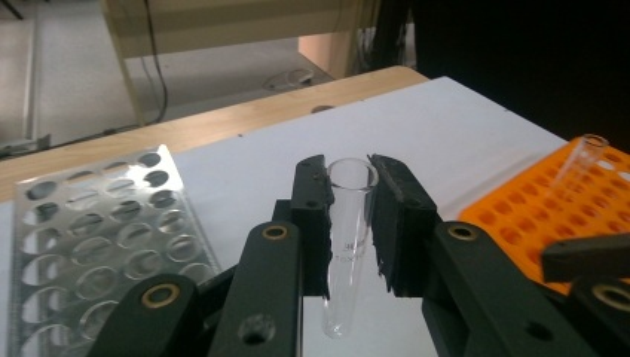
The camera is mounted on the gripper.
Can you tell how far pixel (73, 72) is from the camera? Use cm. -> ~189 cm
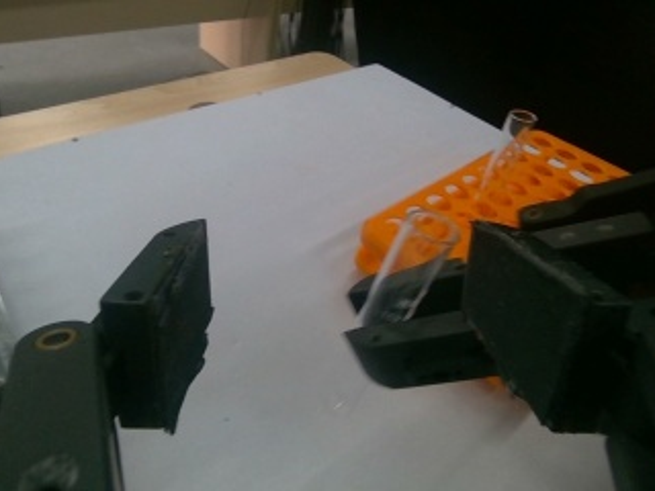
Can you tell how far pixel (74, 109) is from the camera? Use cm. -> ~44 cm
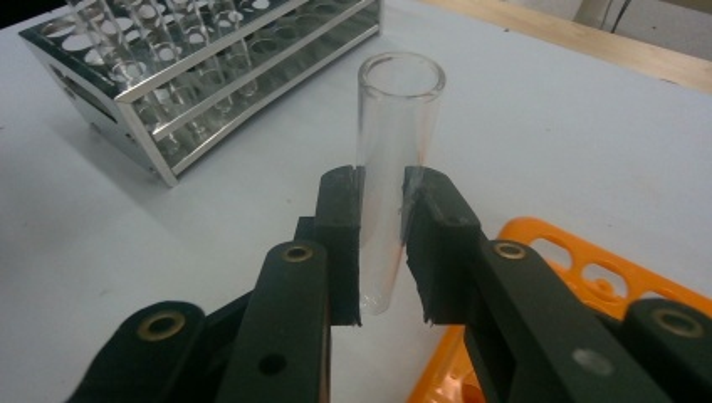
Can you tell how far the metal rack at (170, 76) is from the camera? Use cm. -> ~20 cm
